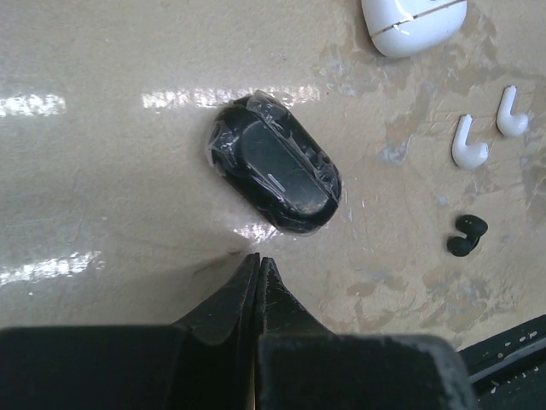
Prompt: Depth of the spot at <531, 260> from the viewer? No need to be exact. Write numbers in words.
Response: Twenty-four centimetres

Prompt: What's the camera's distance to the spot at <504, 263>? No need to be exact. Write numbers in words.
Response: Twenty-three centimetres

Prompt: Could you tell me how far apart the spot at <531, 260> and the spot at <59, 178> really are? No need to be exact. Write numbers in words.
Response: Thirty centimetres

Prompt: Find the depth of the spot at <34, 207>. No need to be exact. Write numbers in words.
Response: Thirteen centimetres

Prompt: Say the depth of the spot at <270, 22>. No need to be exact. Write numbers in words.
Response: Fifteen centimetres

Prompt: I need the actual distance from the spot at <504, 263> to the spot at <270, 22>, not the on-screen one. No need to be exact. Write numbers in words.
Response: Twenty-two centimetres

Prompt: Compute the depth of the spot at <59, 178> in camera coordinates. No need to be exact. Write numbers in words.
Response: Thirteen centimetres

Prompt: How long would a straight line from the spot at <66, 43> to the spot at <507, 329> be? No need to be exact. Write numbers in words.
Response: Thirty-one centimetres

